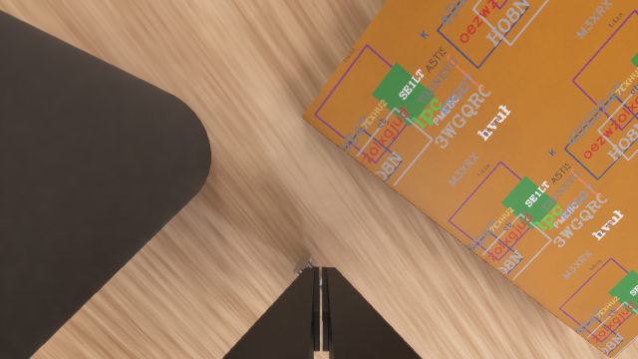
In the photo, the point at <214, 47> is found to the left of the gripper.
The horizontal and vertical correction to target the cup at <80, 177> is 3.9 centimetres to the left and 6.3 centimetres up.
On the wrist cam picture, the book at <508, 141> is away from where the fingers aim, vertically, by 6.6 centimetres up.
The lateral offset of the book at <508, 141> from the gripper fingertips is 7.0 centimetres to the right.
